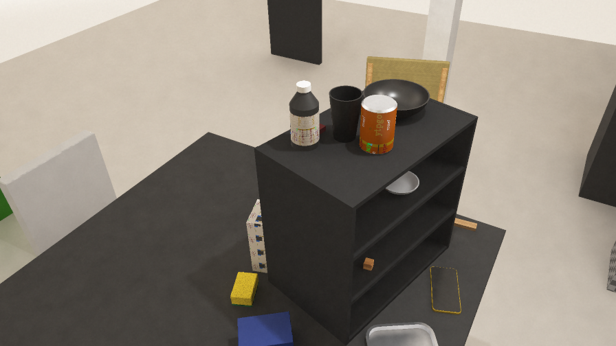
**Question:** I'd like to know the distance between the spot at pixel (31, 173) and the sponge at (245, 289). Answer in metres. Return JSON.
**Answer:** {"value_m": 1.62}

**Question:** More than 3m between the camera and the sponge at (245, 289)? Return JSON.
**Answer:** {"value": false}

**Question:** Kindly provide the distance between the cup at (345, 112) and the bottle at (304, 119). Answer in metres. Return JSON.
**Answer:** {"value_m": 0.09}

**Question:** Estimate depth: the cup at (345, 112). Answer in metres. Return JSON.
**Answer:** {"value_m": 1.01}

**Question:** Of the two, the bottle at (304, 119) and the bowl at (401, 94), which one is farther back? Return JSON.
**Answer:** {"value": "bowl"}

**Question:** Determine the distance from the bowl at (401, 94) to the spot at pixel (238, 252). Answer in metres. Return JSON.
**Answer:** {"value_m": 0.66}

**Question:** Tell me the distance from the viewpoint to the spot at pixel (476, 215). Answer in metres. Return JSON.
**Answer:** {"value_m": 2.75}

